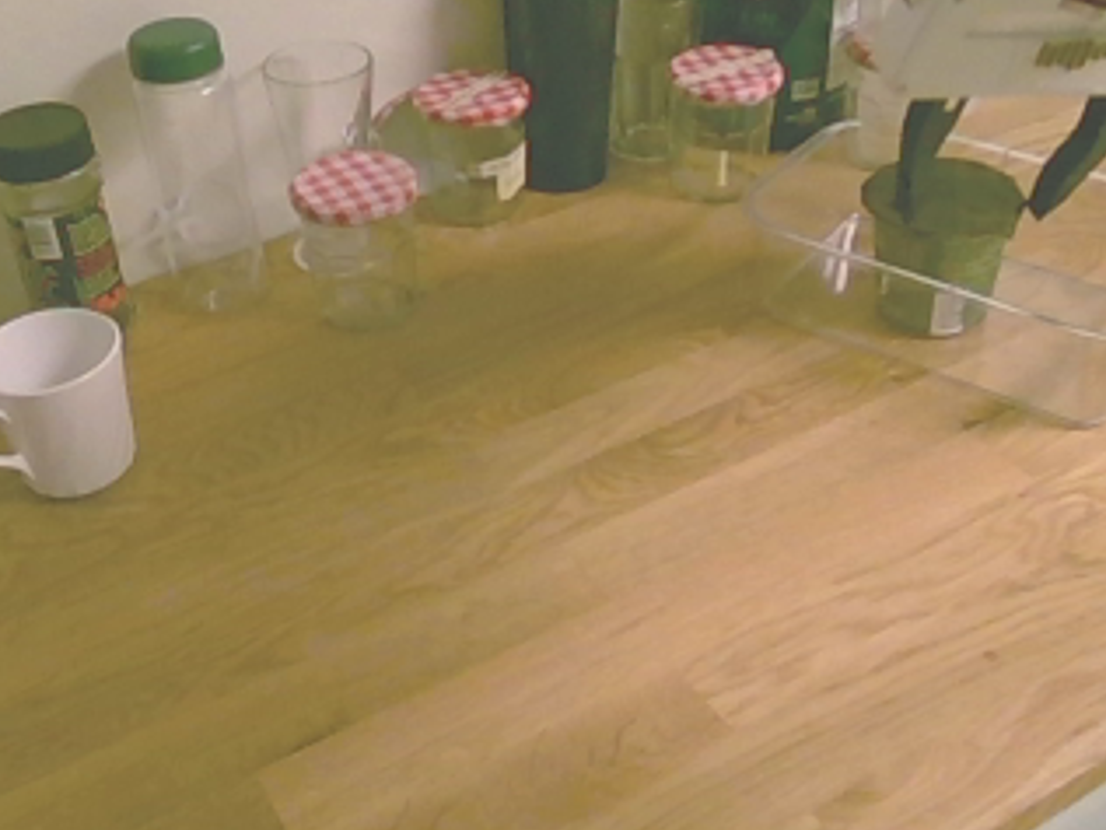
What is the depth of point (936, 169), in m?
0.772
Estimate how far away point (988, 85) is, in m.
0.721
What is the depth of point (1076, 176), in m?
0.792
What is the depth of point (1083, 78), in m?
0.726
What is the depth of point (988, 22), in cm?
69.3
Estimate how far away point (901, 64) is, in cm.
70.2
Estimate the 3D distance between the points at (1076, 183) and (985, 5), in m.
0.168
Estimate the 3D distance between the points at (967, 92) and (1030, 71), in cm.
3.3
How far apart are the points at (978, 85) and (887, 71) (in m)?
0.052
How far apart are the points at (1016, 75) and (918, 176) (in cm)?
7.9
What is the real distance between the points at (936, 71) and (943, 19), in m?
0.033
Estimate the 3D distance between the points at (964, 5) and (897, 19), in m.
0.033
